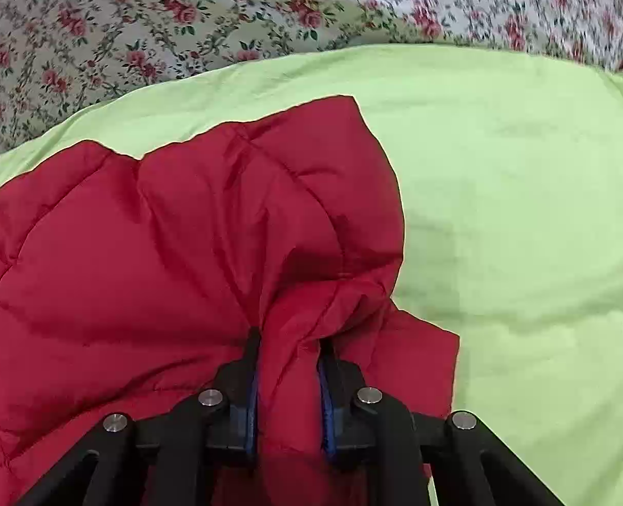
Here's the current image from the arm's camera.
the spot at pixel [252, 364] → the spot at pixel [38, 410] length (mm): 87
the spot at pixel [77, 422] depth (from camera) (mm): 77
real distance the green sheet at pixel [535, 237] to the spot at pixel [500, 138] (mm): 106
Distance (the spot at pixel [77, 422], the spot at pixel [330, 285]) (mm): 105
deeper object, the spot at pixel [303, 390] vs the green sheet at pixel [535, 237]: green sheet at pixel [535, 237]
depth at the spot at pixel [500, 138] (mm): 233
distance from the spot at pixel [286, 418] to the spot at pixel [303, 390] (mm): 10
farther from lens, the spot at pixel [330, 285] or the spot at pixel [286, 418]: spot at pixel [330, 285]
